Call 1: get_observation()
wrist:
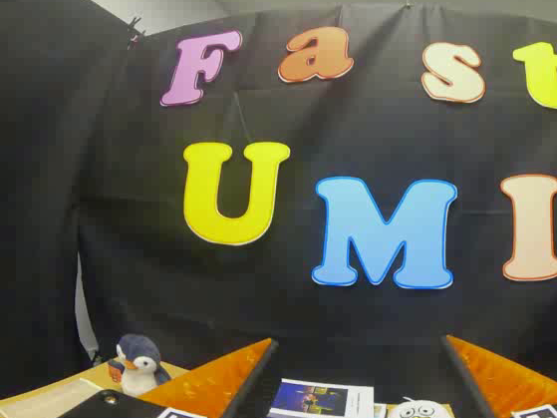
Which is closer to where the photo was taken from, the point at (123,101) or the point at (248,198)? The point at (248,198).
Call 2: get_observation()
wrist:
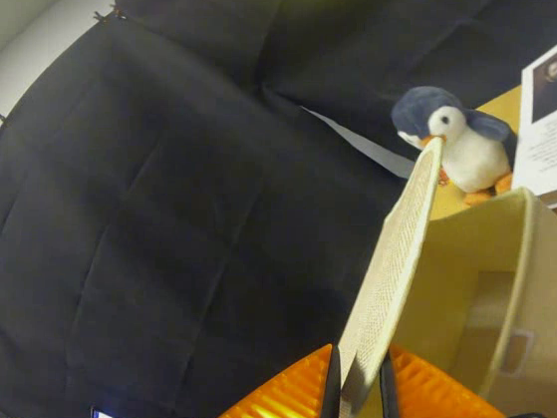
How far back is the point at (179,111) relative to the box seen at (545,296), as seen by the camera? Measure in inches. 33.6 inches.
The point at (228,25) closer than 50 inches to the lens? Yes.
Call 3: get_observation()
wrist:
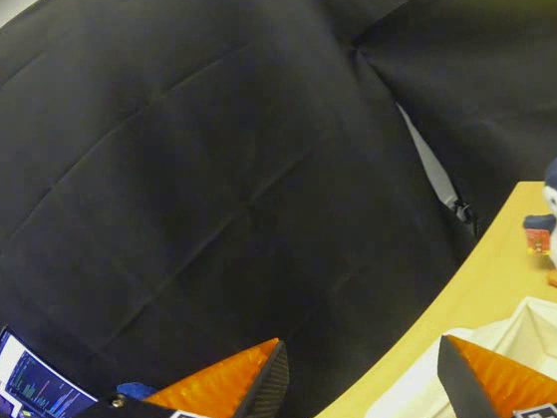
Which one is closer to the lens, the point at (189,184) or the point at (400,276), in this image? The point at (189,184).
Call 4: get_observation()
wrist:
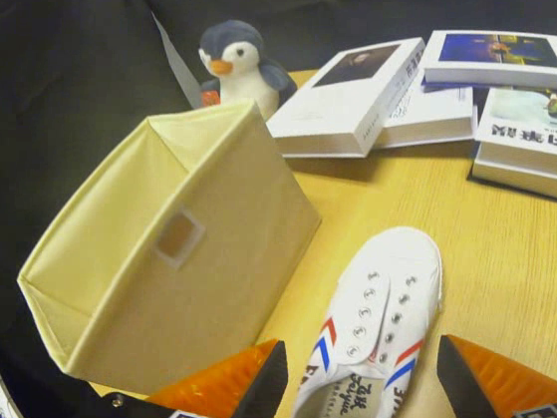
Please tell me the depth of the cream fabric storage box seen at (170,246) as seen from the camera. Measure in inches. 8.2 inches.
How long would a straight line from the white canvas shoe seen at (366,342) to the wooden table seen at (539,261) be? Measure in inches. 6.8 inches.
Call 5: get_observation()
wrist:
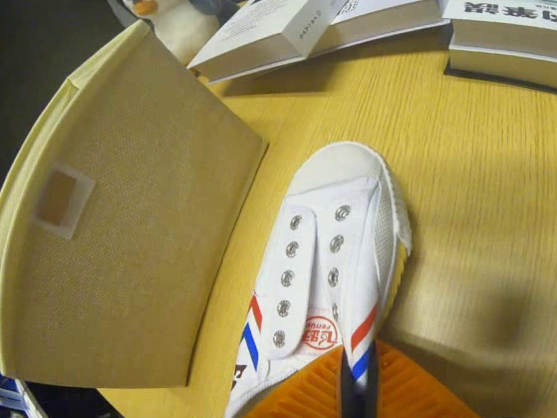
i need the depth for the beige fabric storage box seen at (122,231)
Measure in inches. 7.4 inches.
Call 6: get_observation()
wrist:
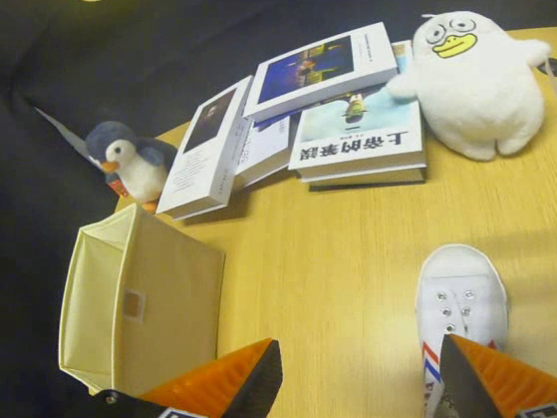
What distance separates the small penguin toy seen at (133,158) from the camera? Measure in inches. 22.5 inches.
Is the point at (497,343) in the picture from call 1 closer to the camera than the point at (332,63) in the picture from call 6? No.
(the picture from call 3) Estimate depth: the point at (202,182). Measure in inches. 31.7 inches.
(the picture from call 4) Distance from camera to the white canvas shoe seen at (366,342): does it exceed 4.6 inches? Yes.
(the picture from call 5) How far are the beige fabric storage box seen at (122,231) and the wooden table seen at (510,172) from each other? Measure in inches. 9.9 inches.
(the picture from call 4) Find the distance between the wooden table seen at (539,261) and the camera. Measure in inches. 8.4 inches.
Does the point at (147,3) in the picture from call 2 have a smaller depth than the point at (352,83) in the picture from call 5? No.
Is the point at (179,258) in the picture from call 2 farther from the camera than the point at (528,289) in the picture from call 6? Yes.
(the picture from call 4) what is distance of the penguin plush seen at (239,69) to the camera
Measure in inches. 17.3 inches.
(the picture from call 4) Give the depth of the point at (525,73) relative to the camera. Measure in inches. 10.1 inches.
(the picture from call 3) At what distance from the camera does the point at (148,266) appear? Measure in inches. 31.0 inches.
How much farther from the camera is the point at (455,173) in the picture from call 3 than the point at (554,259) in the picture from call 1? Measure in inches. 12.2 inches.
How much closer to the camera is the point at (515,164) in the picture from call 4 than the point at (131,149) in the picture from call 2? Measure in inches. 28.5 inches.
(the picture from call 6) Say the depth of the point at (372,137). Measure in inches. 14.0 inches.
